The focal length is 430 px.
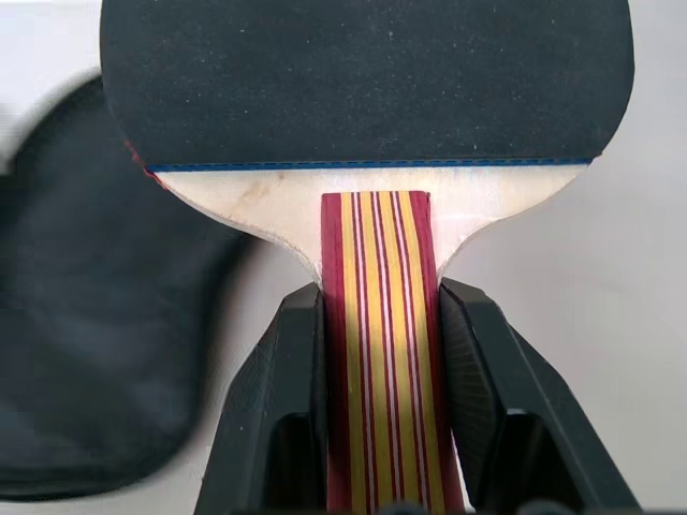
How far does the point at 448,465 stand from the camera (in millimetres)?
78

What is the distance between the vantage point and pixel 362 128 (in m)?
0.099

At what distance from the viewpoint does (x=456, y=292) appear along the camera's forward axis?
0.280 feet

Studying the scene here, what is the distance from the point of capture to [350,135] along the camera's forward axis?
0.326ft

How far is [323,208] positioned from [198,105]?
1.49 inches

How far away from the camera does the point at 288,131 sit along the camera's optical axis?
98mm

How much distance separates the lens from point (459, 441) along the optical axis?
0.075 m

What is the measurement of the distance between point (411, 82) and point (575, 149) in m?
0.044

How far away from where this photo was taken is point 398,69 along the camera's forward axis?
3.94 inches

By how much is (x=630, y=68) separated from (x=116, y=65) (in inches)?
4.90

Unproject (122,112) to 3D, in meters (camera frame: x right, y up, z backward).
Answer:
(-0.049, 0.033, -0.096)

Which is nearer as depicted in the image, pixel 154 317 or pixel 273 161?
pixel 273 161

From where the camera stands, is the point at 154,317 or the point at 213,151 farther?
the point at 154,317

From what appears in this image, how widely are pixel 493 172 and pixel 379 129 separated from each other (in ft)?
0.098

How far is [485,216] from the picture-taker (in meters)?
0.101

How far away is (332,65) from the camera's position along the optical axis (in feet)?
0.325

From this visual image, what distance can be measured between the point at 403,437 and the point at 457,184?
0.194 feet

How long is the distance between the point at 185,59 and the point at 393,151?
5.3 centimetres

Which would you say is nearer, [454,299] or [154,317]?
[454,299]

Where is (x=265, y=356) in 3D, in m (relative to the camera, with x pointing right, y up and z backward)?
(-0.012, -0.017, -0.070)

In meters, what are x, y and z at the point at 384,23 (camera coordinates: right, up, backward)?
(0.011, 0.056, -0.100)
